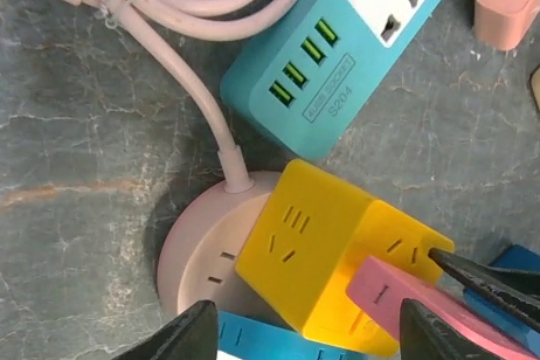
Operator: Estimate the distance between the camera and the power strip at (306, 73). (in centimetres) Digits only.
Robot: 20.9
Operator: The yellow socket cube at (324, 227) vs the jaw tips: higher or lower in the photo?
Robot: higher
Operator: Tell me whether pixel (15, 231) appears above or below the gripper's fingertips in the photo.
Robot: above
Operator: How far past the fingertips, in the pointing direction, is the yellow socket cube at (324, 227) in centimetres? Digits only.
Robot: 4.3
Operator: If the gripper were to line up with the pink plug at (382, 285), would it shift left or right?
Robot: right
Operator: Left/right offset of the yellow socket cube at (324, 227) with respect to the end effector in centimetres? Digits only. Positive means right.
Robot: 0.6
